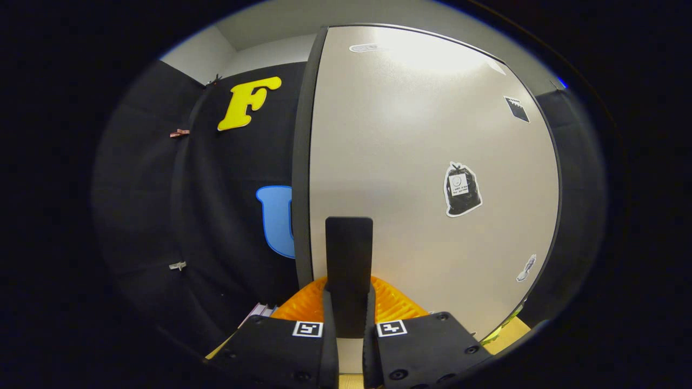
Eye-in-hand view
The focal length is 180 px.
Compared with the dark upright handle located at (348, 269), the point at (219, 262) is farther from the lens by 17.3 inches.
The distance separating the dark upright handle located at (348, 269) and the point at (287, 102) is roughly 27.0 inches.
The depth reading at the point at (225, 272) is 22.0 inches.
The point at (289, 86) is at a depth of 21.2 inches.
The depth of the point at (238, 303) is 22.1 inches.
